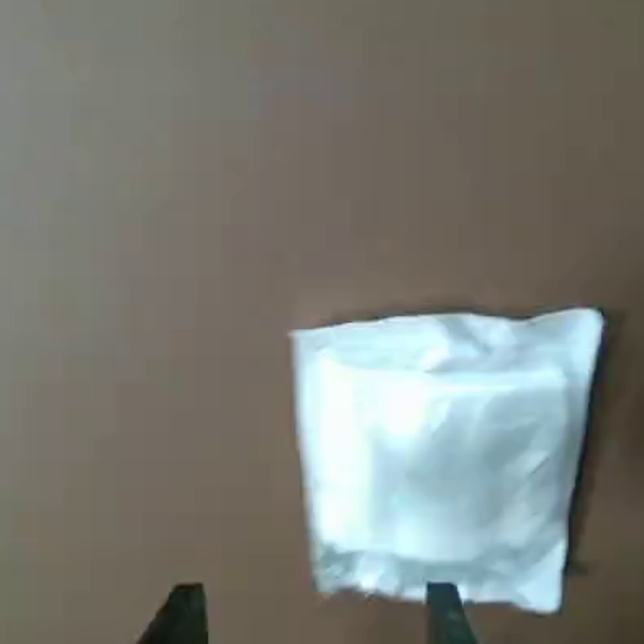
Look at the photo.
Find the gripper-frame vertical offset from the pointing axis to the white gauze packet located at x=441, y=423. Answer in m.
Shift 0.039 m up.
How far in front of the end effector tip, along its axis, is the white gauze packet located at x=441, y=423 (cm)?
That'd be 3.8 cm.
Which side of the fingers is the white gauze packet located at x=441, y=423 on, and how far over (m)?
Maybe 0.034 m right.
